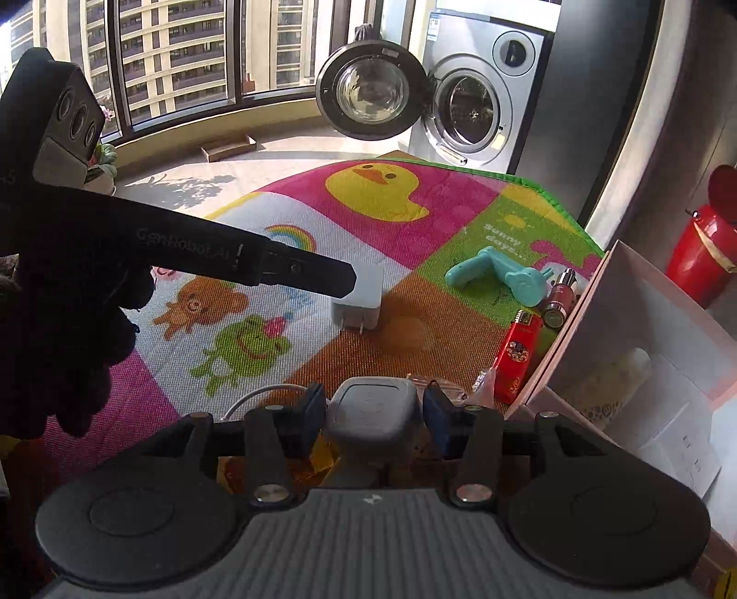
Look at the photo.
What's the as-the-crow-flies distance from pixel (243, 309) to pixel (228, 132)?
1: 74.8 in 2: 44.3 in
1
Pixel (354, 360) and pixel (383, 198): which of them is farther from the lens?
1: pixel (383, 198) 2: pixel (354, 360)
1
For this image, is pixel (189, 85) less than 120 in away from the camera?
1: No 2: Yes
2
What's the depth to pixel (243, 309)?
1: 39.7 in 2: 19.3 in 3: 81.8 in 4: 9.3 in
4
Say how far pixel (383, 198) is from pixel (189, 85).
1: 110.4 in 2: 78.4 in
2
